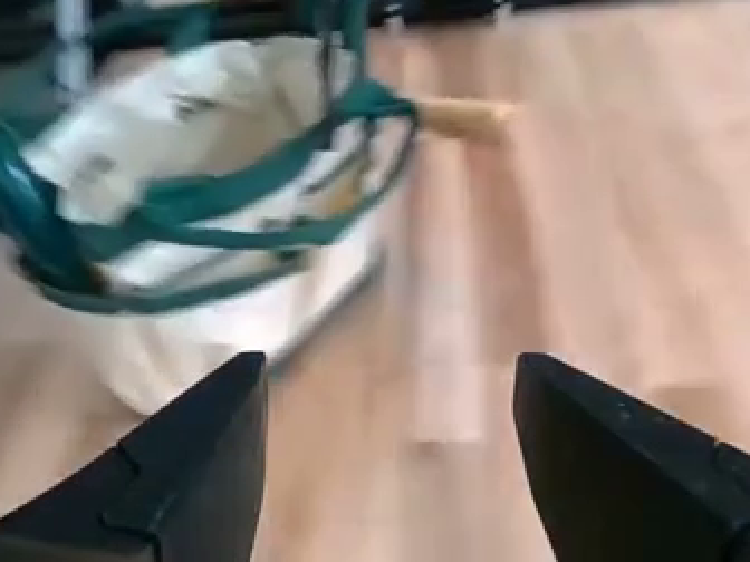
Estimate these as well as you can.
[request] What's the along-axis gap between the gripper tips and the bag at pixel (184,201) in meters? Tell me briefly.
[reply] 0.199 m ahead.
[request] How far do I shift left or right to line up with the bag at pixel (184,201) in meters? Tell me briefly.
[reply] From here, 0.075 m to the left.
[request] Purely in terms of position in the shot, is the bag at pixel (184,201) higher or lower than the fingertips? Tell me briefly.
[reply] In the shot, the bag at pixel (184,201) appears higher than the fingertips.
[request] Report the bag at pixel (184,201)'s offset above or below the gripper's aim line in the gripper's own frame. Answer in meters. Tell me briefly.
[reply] The gripper should go 0.031 m down.
